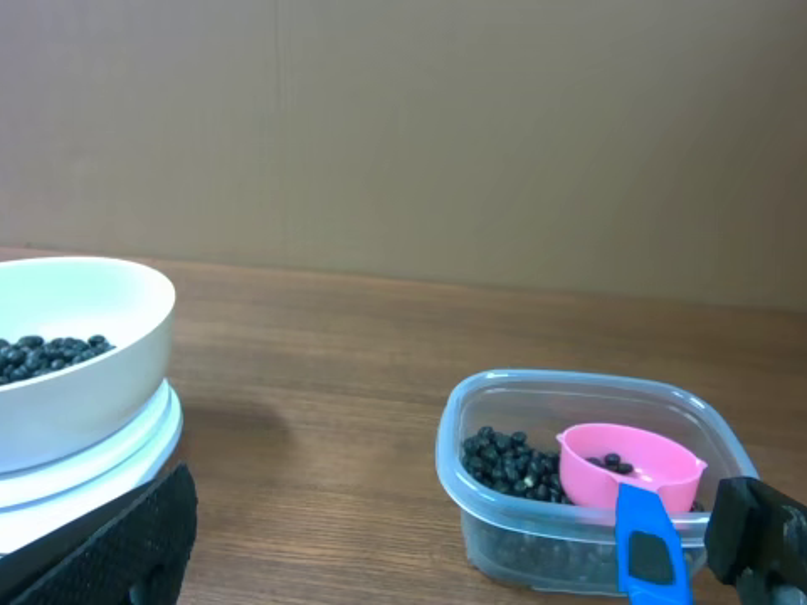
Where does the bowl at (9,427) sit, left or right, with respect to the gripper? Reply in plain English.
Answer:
For alignment with the bowl at (9,427), the direction of travel is left.
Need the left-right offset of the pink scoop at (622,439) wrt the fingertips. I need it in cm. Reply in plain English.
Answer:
I need to move sideways to line up with the pink scoop at (622,439), and the move is 9.5 centimetres to the right.
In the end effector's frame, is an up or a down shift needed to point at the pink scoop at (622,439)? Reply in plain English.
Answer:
To aim directly at the pink scoop at (622,439), the end effector must shift, in its own frame, down.
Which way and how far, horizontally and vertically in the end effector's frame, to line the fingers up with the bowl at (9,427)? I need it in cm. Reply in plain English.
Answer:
To center the bowl at (9,427) on the tool axis, the gripper moves 21.2 centimetres to the left and 8.7 centimetres down.
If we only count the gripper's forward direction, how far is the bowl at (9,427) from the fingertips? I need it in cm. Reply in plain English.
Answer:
The forward offset of the bowl at (9,427) from the gripper's fingertips along the gripper's axis is 13.1 centimetres.
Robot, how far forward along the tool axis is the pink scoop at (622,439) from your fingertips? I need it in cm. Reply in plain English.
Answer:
In the pointing direction, the distance still to close between the jaws and the pink scoop at (622,439) is 19.1 centimetres.
